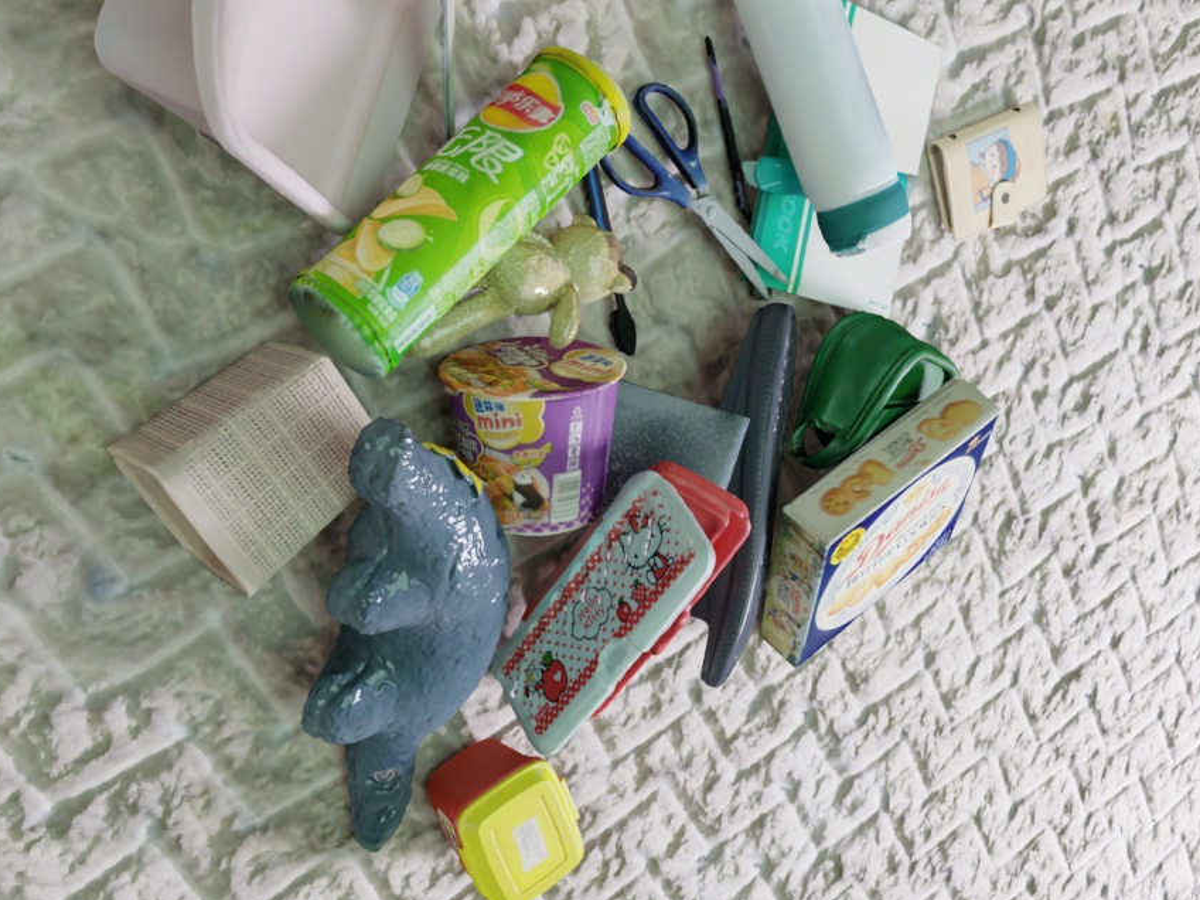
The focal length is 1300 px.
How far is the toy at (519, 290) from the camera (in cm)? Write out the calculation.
Edges: (420, 358), (586, 215)
Physical size: about 13.4 cm
Size in the image = sqrt((586 - 420)^2 + (358 - 215)^2) = 219 px
Distance = focal length * physical size / size in the image = 1300 * 13.4 / 219 = 79.5 cm
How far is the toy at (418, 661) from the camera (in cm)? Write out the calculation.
Edges: (443, 452), (368, 851)
Physical size: about 23.4 cm
Size in the image = sqrt((443 - 368)^2 + (851 - 452)^2) = 406 px
Distance = focal length * physical size / size in the image = 1300 * 23.4 / 406 = 74.9 cm
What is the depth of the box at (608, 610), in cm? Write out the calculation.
Edges: (710, 481), (522, 731)
Physical size: about 19.4 cm
Size in the image = sqrt((710 - 522)^2 + (731 - 481)^2) = 313 px
Distance = focal length * physical size / size in the image = 1300 * 19.4 / 313 = 80.6 cm
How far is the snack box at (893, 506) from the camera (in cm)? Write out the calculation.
Edges: (762, 618), (998, 416)
Physical size: about 23.0 cm
Size in the image = sqrt((998 - 762)^2 + (618 - 416)^2) = 311 px
Distance = focal length * physical size / size in the image = 1300 * 23.0 / 311 = 96.1 cm
